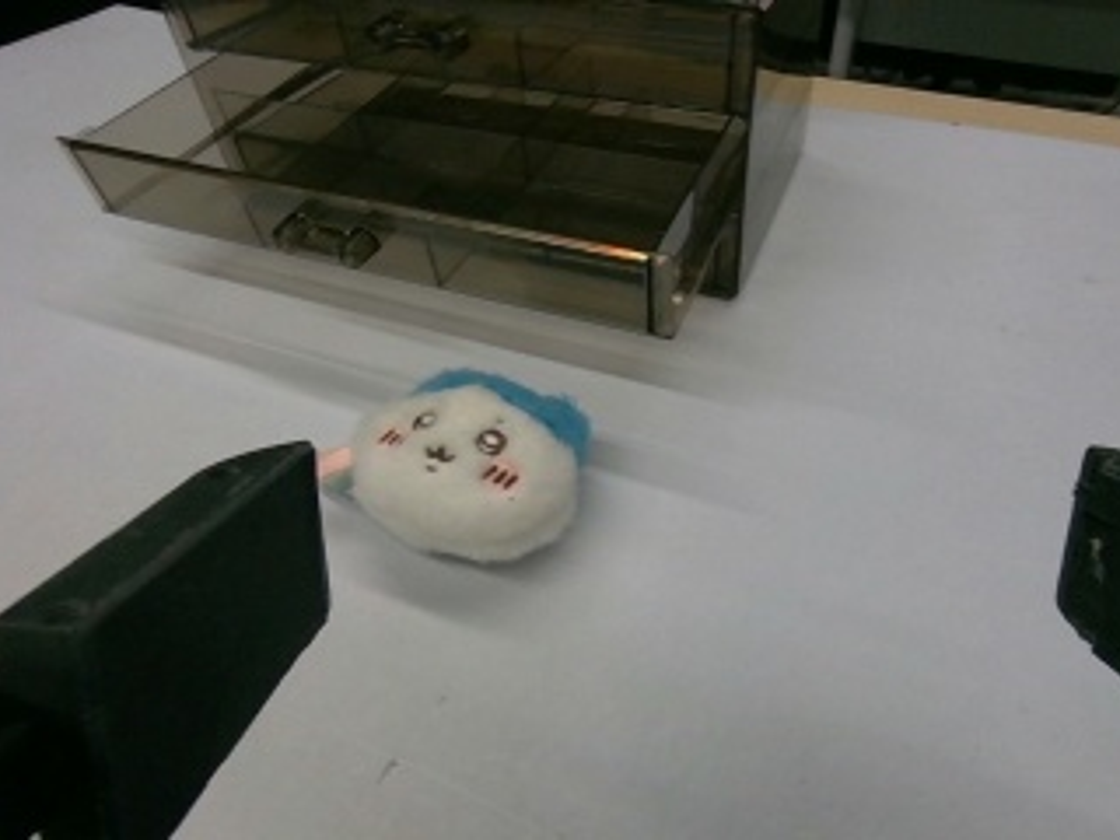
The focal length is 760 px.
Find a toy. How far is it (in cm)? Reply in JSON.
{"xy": [463, 463], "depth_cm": 19.1}
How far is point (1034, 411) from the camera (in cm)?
24.5
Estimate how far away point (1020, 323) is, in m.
0.276
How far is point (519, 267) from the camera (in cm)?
22.6
